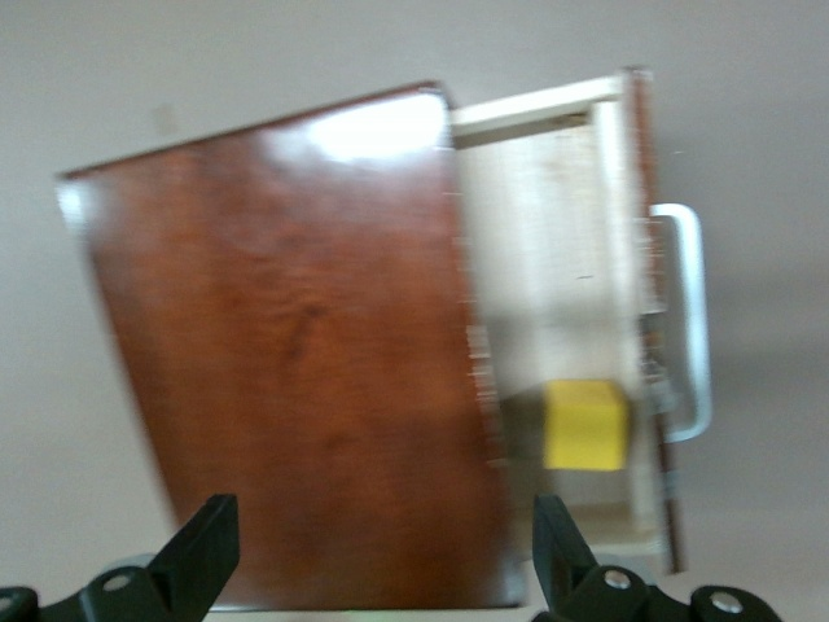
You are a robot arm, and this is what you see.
> What distance separates the handle located at (678, 214) from the camera, in metres?
0.451
> To aim straight at the handle located at (678, 214), how far up or down in the gripper's frame should the gripper travel, in metres?
up 0.129
> How far left or right should I steer the arm to line up with the handle located at (678, 214), in metres?
right 0.244
